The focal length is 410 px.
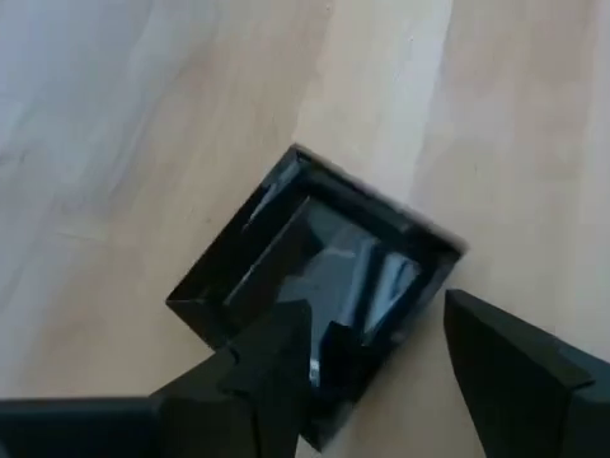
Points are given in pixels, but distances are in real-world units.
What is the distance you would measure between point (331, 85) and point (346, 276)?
0.076 meters

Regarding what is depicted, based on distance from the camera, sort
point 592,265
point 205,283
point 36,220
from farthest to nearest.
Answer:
point 36,220 > point 205,283 > point 592,265

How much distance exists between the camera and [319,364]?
110mm

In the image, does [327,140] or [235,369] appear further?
[327,140]

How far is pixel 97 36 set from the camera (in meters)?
0.213

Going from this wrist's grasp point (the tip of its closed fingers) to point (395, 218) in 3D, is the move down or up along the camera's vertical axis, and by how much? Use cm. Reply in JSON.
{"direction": "up", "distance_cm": 2.3}

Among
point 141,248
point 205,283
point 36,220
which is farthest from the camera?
point 36,220

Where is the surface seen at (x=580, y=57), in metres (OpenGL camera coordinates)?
(0.088, 0.055, -0.125)

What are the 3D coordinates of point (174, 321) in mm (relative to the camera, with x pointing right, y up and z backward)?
(-43, -31, -139)

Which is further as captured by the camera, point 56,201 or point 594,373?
point 56,201

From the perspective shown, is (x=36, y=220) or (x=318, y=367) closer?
(x=318, y=367)

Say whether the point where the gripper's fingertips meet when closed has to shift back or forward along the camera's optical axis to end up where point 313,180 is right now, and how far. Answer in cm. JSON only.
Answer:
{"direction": "forward", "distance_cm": 2.1}

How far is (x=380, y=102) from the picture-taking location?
0.144 metres

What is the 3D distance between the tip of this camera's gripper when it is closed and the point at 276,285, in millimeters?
30

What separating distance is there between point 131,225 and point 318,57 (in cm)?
9.6

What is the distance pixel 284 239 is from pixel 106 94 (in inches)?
4.93

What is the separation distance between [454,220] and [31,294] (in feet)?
0.521

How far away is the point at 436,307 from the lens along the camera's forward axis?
114 millimetres

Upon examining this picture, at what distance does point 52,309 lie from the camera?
0.158 metres

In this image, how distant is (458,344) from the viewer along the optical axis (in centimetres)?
9.3

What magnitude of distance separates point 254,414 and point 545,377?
0.146 ft

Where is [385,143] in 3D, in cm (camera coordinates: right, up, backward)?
(2.7, 2.9, -13.7)

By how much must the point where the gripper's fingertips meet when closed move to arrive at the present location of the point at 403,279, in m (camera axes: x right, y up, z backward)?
(0.009, 0.007, -0.003)

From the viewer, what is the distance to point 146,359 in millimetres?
137

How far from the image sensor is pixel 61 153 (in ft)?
0.623

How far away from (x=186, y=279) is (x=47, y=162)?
0.109 m

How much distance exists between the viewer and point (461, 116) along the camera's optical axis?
5.18 inches
